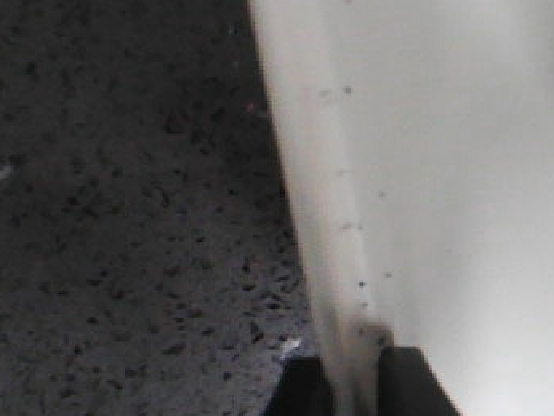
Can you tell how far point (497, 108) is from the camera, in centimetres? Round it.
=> The depth is 15 centimetres.
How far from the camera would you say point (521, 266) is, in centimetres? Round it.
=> 15 centimetres from the camera.
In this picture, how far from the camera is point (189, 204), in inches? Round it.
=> The camera is 7 inches from point (189, 204).
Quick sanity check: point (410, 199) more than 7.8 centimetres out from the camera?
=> Yes.
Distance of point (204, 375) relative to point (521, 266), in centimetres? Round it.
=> About 7 centimetres, straight-line.
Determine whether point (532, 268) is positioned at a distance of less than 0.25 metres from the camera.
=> Yes.
